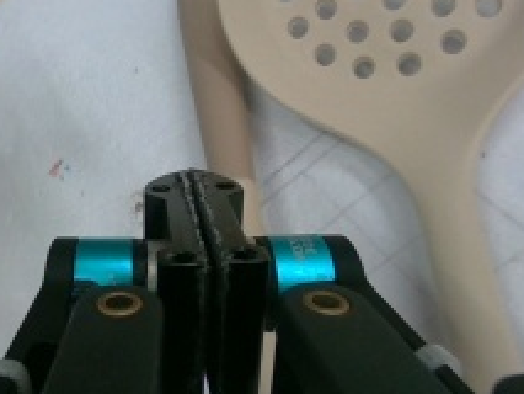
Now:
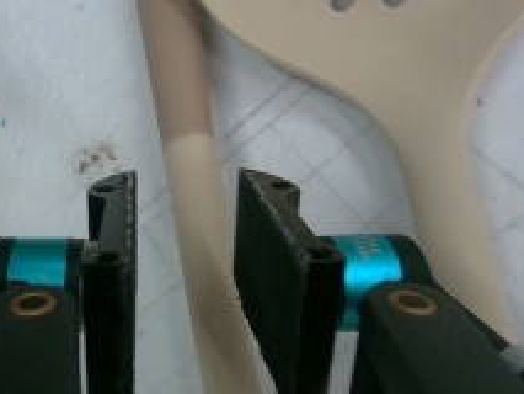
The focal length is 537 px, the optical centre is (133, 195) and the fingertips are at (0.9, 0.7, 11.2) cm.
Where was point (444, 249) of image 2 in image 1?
[450, 278]
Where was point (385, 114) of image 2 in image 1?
[400, 163]
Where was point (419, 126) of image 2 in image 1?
[431, 174]
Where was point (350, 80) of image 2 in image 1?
[370, 134]
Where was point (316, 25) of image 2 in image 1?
[341, 89]
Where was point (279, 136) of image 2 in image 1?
[311, 182]
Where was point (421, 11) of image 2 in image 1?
[431, 79]
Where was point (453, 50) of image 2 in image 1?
[459, 112]
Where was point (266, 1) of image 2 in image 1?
[299, 68]
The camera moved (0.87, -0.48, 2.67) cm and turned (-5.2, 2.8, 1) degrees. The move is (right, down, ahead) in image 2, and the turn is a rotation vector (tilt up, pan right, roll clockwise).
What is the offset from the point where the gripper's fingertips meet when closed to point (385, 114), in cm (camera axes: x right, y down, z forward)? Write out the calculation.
Same point in image 1: (400, 163)
Lens distortion: small, but the parallax is too slight for a reliable depth
Estimated depth ≈ 13.2 cm
Right of the camera = (x - centre x) * depth / focal length = (385 - 133) * 13.2 / 537 = 6.2 cm
Down from the camera = (y - centre y) * depth / focal length = (114 - 195) * 13.2 / 537 = -2.0 cm
From the fingertips = (right, down, depth) - fingertips = (6.2, -2.0, 13.2) - (0.9, 0.7, 11.2) = (5.3, -2.7, 2.0) cm
Between the fingers? no
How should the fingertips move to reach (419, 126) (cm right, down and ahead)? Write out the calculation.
Same point in image 1: (431, 174)
Lens distortion: small
With the camera's turn undone = (431, 174) rotated by (5.2, -2.8, -1) degrees = (399, 121)
Shift in x = 399 - 419 = -20 px
Pixels from centre = 399 - 133 = 266 px
Depth = (focal length * move right - pixels from centre * move ahead) / shift = (537 * 0.87 - 266 * 2.67) / (-20) = (467.19 - 710.22) / (-20) = -243.03 / (-20) = 12.2 cm
Right of the camera = (x - centre x) * depth / focal length = (419 - 133) * 12.2 / 537 = 6.5 cm
Down from the camera = (y - centre y) * depth / focal length = (126 - 195) * 12.2 / 537 = -1.6 cm
From the fingertips = (right, down, depth) - fingertips = (6.5, -1.6, 12.2) - (0.9, 0.7, 11.2) = (5.6, -2.3, 1.0) cm
Between the fingers? no
